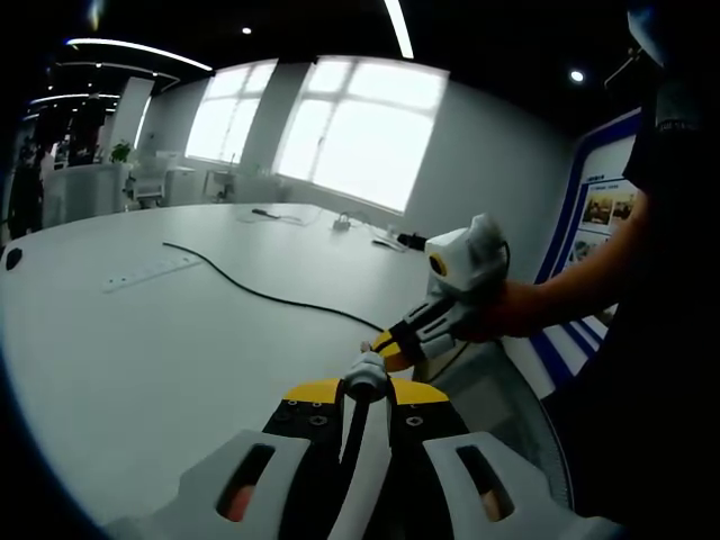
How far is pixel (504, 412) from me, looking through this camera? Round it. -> Roughly 21 cm.
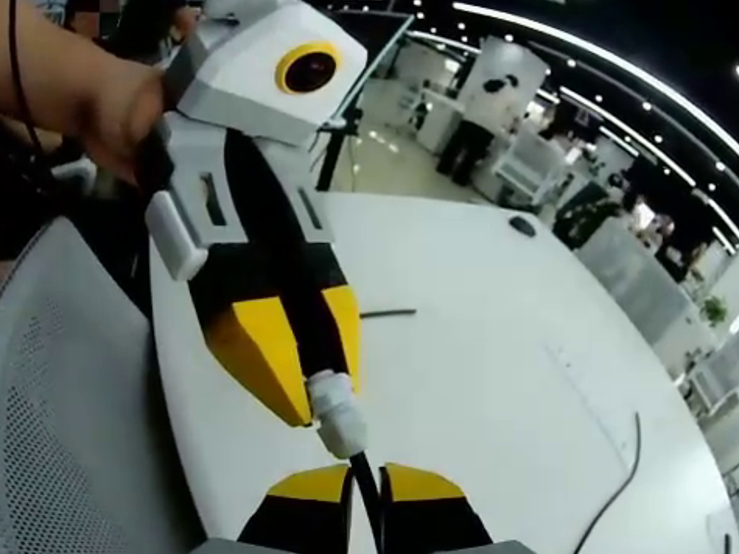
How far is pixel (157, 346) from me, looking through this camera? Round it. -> Roughly 29 cm.
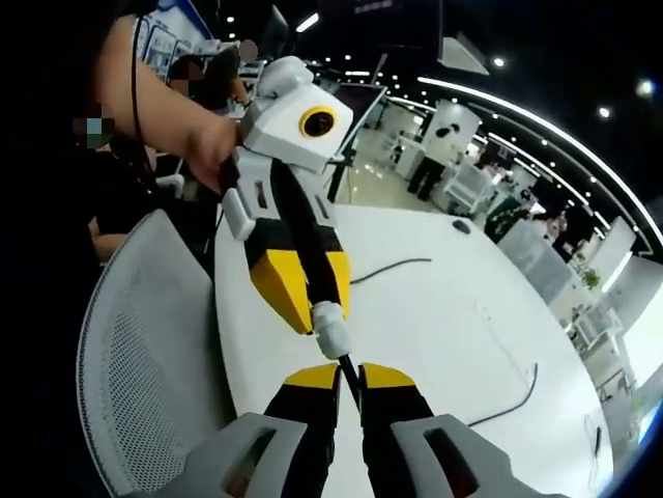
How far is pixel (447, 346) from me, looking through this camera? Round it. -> Roughly 38 cm.
